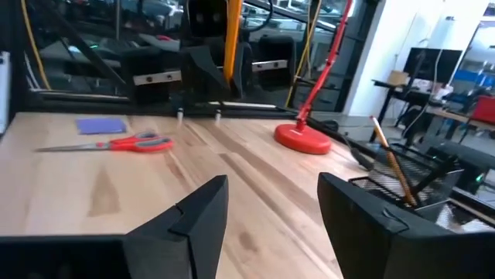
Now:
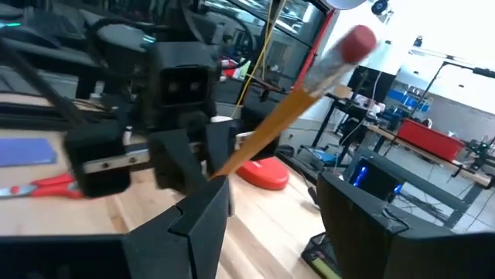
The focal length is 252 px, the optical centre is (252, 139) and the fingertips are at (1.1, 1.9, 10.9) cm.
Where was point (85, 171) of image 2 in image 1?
[136, 83]
